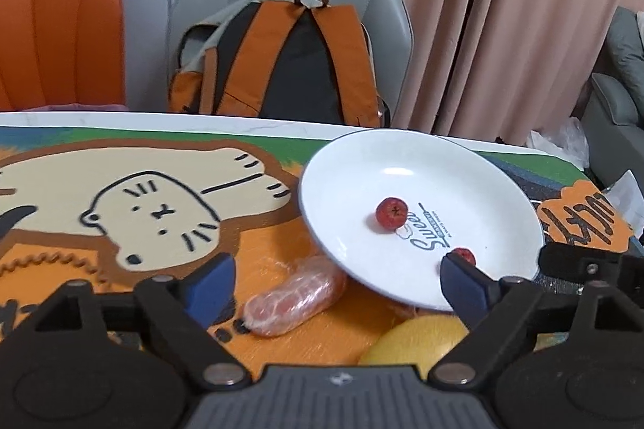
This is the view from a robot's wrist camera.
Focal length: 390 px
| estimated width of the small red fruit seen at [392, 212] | 26mm. |
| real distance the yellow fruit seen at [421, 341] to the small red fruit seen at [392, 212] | 134mm. |
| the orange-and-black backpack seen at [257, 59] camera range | 621mm. |
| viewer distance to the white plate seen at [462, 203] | 360mm. |
